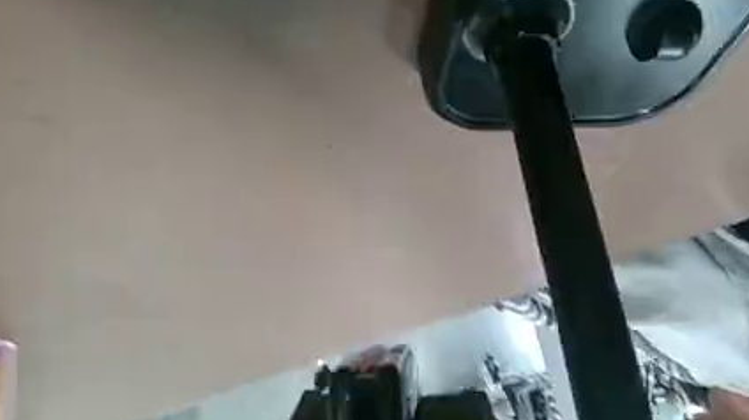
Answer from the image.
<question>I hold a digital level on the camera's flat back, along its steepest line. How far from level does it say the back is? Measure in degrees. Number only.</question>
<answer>67</answer>
